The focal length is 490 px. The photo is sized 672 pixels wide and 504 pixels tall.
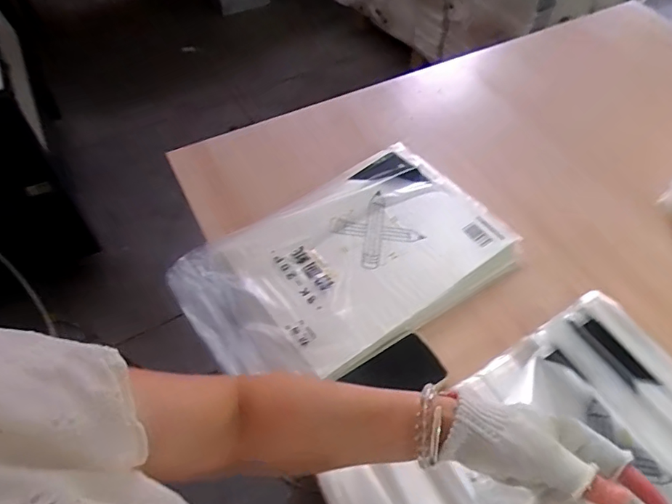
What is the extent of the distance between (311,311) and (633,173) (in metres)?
1.036

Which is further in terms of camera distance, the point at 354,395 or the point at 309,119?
the point at 309,119

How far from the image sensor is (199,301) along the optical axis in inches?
26.06

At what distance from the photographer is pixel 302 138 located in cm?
96.2

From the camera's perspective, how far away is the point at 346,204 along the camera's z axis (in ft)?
2.564

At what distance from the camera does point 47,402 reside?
21.6 cm

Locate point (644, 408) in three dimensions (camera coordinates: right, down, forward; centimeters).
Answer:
(38.3, 19.5, 60.8)

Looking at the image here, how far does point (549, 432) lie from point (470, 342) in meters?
0.322

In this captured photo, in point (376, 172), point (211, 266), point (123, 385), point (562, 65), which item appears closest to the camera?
point (123, 385)

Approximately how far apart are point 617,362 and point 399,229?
34.9cm

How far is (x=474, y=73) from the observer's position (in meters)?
1.103

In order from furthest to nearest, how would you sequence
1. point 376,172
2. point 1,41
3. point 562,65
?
point 1,41 → point 562,65 → point 376,172

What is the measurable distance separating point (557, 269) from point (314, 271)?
1.241 feet

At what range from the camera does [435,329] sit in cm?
68.0

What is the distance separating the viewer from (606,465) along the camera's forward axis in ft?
1.141

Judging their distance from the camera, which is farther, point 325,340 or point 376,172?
point 376,172

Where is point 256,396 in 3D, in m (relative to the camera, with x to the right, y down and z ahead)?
(-0.062, 0.112, 0.380)

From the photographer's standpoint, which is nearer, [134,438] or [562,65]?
[134,438]

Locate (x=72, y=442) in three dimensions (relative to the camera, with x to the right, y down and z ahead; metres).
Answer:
(-0.119, 0.086, 0.221)

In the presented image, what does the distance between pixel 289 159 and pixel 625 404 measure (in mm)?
681

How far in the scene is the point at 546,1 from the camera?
169.9 centimetres

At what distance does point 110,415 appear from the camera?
0.235 meters

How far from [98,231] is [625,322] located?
1604mm
